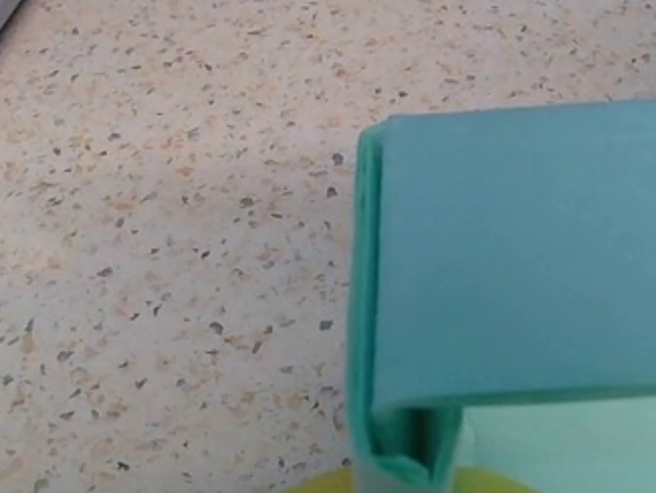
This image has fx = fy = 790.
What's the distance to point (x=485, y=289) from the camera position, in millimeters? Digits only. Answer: 56
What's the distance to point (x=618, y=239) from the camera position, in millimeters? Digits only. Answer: 57
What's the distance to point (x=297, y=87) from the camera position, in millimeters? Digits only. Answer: 234
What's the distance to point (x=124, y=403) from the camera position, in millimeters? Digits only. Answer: 178
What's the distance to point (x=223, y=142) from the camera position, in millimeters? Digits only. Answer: 224
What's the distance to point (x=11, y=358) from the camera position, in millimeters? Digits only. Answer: 191
